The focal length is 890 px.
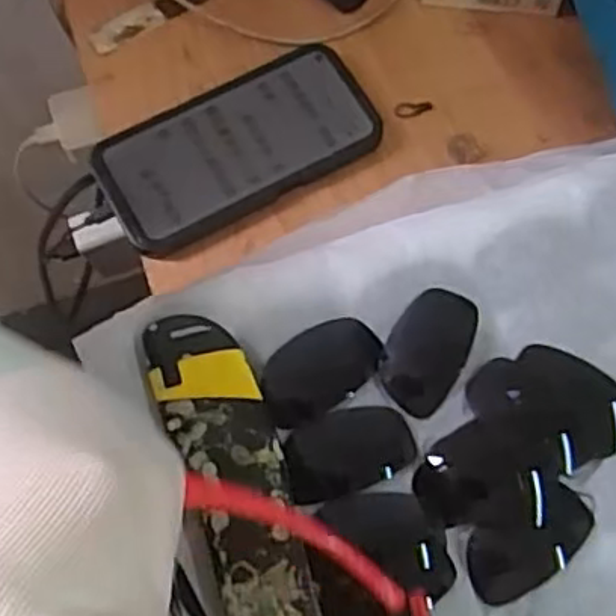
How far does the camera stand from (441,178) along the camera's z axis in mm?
434

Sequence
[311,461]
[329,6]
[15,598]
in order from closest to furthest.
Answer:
1. [15,598]
2. [311,461]
3. [329,6]

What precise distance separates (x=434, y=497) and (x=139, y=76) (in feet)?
1.16

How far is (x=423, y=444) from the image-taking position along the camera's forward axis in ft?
1.18

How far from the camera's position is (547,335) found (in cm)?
37.3

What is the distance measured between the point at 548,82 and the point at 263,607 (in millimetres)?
378

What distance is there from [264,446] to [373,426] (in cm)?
5.6

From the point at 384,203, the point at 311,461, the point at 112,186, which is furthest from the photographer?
the point at 112,186

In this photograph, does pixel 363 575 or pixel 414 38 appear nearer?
pixel 363 575

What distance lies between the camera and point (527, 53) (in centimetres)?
56.7

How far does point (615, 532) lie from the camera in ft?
1.13

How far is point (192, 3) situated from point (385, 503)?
1.277ft

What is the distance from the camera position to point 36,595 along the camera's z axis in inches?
5.82

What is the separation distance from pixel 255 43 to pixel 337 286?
10.44 inches

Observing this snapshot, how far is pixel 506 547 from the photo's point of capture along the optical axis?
1.197ft

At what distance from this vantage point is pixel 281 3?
0.60m

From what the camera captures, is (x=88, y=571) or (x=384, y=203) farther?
(x=384, y=203)

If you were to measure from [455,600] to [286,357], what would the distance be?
120mm

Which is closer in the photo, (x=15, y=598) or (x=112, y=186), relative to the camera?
(x=15, y=598)

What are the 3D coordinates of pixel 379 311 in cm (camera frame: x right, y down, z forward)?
(3.1, 0.2, 37.7)

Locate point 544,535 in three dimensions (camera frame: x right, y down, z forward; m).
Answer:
(0.100, 0.096, 0.366)

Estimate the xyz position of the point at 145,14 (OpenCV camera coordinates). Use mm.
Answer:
(-104, -190, 593)

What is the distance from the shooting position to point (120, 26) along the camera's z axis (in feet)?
1.93
